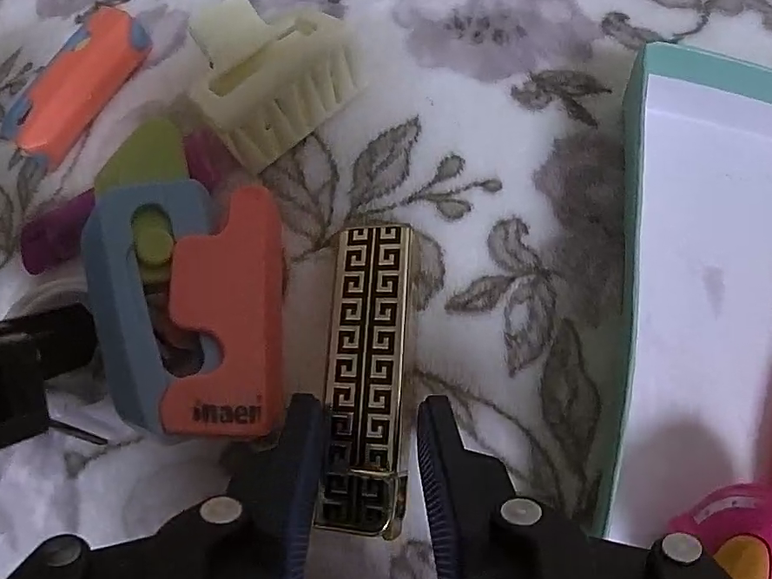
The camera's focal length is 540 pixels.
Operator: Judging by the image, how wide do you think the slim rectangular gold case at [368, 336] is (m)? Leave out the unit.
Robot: 0.019
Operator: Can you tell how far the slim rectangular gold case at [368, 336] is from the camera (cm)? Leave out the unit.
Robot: 13.1
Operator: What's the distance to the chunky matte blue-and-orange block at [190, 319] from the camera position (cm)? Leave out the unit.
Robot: 12.9
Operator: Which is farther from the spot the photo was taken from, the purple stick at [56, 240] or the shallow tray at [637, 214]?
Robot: purple stick
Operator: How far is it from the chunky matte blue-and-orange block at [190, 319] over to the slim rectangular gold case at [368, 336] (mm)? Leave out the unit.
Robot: 45
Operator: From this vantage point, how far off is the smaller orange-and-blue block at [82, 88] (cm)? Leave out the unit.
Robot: 17.8
